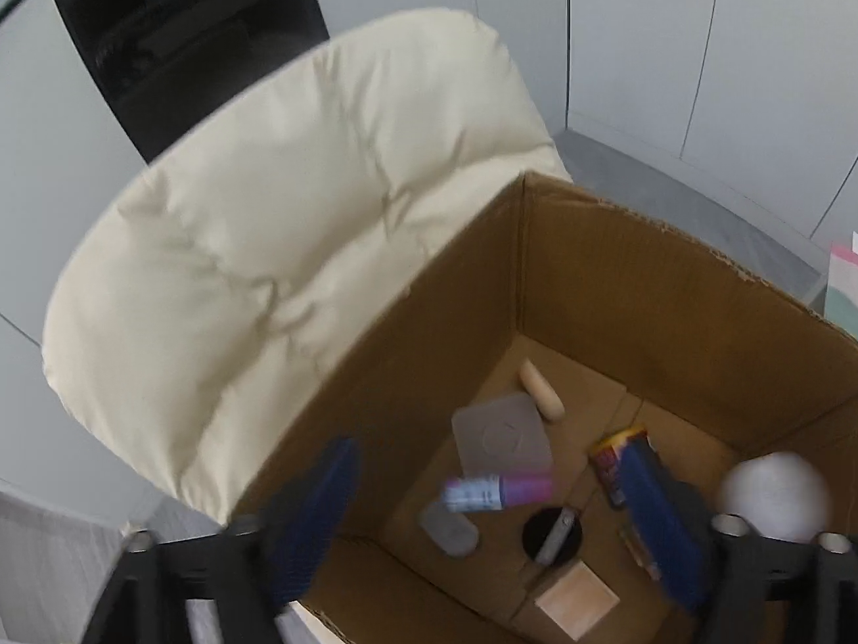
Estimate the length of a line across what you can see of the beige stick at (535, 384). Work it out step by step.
Actual span ≈ 6.1 cm
Edges: (521, 363), (559, 420)
Span in pixels = sqrt((559 - 521)^2 + (420 - 363)^2) = 69 px
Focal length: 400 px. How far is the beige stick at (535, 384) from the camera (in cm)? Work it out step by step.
Distance from the camera = focal length * actual span / span in pixels = 400 * 6.1 / 69 = 35.4 cm
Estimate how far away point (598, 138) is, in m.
1.201
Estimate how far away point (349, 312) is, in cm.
35.3
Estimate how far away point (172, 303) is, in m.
0.223
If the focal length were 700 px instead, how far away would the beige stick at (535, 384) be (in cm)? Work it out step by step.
Distance from the camera = focal length * actual span / span in pixels = 700 * 6.1 / 69 = 61.9 cm
